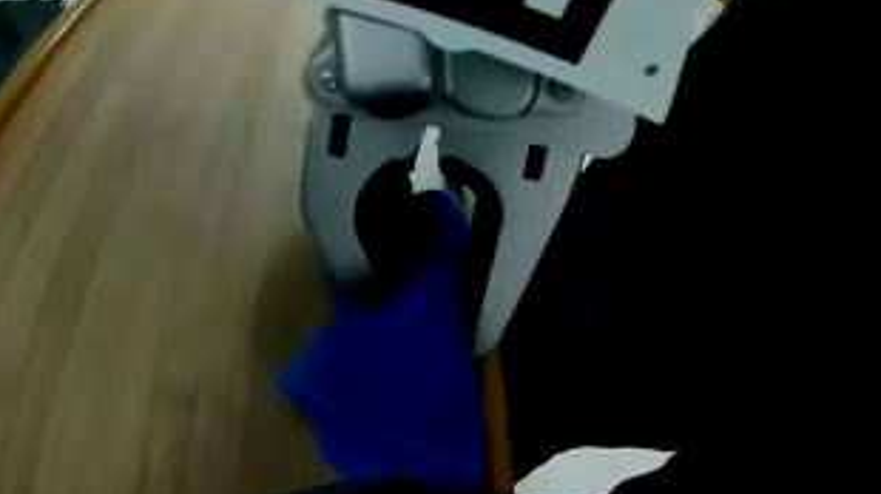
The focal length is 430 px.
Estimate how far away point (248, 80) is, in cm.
26.3
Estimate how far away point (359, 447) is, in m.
0.149
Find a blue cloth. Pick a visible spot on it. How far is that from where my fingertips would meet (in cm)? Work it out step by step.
Where the fingertips would meet: pixel (421, 473), depth ≈ 11.0 cm
Blue cloth: pixel (390, 390), depth ≈ 14.4 cm
Forward = object depth − fingertip depth = 14.4 − 11.0 = 3.4 cm
Right of the fingertips ≈ -0.8 cm
Down from the fingertips ≈ -1.4 cm
Total distance = √(forward² + right² + down²) = √(3.4² + (-0.8)² + (-1.4)²) = 3.8 cm
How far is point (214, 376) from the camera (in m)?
0.177
